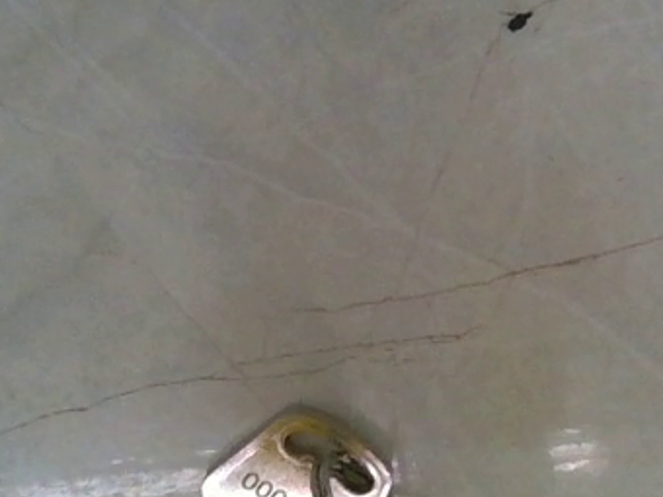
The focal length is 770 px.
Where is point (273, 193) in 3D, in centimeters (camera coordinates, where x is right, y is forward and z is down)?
(-0.7, 9.2, -0.6)

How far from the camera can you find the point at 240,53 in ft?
0.282

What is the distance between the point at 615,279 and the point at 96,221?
2.51 inches

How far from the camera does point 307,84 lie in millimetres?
87

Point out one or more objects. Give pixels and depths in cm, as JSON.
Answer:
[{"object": "pale marbled table", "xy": [574, 88], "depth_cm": 8.4}, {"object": "key", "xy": [266, 486], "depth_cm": 10.7}]

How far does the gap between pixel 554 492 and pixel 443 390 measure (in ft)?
0.074

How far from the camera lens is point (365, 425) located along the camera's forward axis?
0.102 meters

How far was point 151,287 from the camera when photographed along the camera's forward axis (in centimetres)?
9.7

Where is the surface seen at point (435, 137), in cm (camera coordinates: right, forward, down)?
(1.2, 8.8, -1.3)

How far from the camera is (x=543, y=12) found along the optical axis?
0.082m

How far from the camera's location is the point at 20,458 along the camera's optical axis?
0.108 metres

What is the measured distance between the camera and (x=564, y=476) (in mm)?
103

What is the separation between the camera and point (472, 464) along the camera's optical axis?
103 mm

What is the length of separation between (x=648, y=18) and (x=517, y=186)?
0.023 meters

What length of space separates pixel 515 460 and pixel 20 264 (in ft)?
0.228
